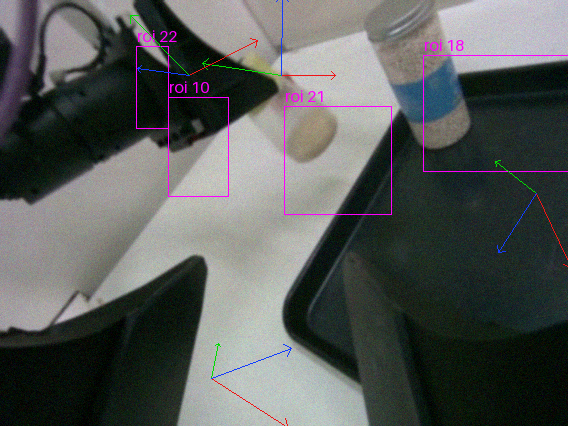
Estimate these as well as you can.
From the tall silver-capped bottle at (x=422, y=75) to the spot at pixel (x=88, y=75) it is 27.0 centimetres.
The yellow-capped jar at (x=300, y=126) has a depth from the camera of 32.4 centimetres.
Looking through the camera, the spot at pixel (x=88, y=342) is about 6.3 centimetres away.
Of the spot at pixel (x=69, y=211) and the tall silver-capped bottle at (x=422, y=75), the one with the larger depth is the spot at pixel (x=69, y=211).
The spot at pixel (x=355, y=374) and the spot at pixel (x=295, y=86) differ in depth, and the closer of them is the spot at pixel (x=355, y=374).
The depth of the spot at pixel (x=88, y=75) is 22.9 centimetres.
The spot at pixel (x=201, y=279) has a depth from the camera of 14.1 centimetres.
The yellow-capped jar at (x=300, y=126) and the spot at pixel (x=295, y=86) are 3.6 centimetres apart.
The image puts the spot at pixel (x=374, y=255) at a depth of 34.5 centimetres.
